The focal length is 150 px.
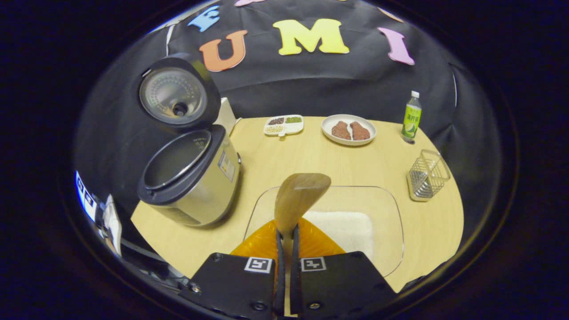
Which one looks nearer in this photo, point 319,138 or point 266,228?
point 266,228

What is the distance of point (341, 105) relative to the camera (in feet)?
2.13

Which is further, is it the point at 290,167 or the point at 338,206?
the point at 290,167

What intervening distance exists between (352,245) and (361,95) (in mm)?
731

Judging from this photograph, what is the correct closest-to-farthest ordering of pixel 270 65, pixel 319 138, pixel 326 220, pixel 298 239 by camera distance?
1. pixel 298 239
2. pixel 326 220
3. pixel 319 138
4. pixel 270 65

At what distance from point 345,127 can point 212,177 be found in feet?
1.57

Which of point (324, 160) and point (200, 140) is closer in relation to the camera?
point (200, 140)

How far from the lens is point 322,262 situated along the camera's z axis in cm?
6.1

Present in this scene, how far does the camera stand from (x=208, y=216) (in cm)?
22.2

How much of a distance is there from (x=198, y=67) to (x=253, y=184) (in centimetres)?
32.8

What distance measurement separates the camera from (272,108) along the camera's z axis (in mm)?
733

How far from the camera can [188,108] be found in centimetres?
23.9

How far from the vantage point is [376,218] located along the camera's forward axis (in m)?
0.23

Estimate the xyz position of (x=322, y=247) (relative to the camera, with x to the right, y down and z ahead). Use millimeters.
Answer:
(27, 69, 84)

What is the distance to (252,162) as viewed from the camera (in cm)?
42.7

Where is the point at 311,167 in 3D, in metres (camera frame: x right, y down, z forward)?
(0.071, 0.014, 0.378)

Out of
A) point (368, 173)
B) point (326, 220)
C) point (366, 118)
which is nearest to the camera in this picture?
point (326, 220)

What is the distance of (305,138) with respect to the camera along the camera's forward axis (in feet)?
1.60

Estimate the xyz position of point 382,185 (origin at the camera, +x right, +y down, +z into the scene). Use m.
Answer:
(0.240, 0.063, 0.289)

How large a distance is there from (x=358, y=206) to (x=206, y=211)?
29.8cm

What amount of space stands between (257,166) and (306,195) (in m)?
0.34

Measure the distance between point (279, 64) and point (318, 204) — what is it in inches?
28.35

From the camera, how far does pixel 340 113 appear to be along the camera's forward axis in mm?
680
